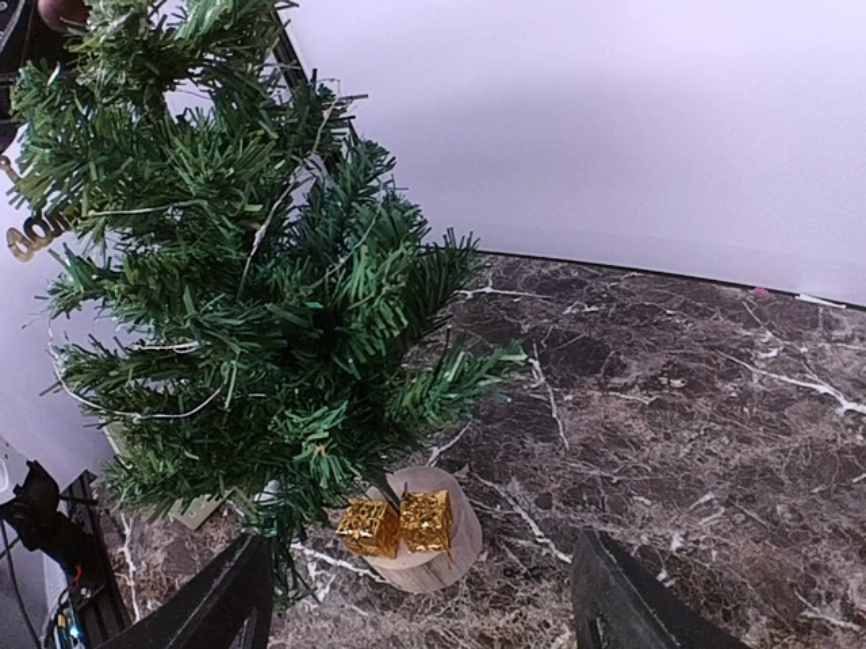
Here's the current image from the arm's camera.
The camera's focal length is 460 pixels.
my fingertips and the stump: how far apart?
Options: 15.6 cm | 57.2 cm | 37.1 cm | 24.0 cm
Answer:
24.0 cm
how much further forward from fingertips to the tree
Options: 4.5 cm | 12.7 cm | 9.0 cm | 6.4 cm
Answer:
9.0 cm
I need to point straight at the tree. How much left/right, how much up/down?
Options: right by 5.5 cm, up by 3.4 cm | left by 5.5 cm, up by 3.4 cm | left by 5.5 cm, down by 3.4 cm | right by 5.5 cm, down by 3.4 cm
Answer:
left by 5.5 cm, up by 3.4 cm
